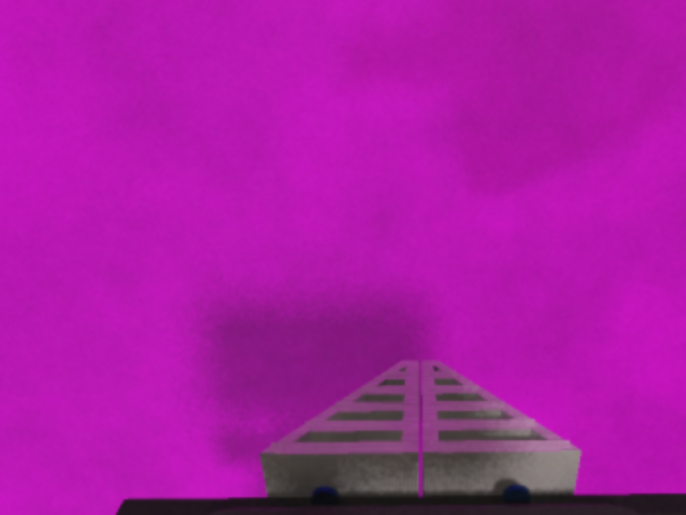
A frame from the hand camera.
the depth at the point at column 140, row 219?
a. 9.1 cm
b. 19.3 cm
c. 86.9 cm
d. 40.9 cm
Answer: b. 19.3 cm
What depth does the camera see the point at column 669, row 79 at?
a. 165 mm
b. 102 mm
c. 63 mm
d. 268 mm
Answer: a. 165 mm
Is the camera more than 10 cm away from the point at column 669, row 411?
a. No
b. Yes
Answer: b. Yes
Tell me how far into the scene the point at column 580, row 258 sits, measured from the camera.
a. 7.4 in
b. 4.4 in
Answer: a. 7.4 in
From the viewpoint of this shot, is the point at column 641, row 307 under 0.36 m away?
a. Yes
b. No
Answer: a. Yes
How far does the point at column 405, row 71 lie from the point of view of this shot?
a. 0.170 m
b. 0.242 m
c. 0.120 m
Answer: a. 0.170 m
